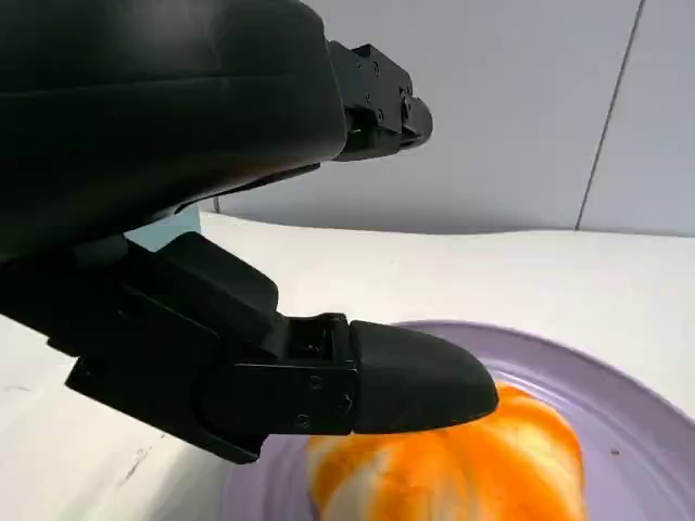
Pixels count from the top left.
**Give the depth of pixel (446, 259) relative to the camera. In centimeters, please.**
38.1

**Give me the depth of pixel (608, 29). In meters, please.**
0.344

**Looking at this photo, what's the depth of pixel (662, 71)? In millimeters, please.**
349

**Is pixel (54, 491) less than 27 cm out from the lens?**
Yes.

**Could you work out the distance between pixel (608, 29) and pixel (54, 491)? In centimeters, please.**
47.1

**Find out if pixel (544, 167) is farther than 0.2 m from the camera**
Yes.

